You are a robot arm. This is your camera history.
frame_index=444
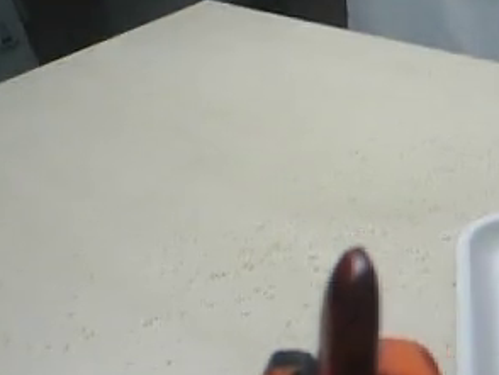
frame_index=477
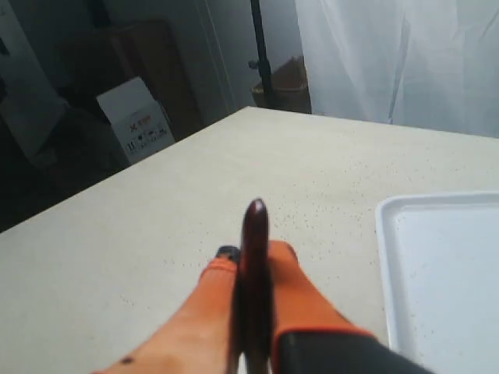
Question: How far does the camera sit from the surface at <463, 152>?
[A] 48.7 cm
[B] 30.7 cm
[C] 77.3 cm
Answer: A

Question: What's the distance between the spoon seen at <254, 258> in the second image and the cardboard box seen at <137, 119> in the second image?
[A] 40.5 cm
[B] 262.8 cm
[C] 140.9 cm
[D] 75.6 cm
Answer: C

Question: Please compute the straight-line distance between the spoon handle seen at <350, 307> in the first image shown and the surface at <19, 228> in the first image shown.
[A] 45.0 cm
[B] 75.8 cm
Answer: A

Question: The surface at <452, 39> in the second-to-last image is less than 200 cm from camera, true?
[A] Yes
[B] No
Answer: A

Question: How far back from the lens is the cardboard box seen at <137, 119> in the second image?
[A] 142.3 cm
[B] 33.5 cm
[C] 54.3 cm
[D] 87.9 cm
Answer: A

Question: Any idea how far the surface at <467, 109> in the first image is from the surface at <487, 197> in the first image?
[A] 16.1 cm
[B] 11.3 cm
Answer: B

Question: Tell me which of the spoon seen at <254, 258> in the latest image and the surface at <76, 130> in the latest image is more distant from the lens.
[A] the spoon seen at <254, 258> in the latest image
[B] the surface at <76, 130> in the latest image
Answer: B

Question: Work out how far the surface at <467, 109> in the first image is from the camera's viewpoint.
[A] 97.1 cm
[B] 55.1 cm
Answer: B

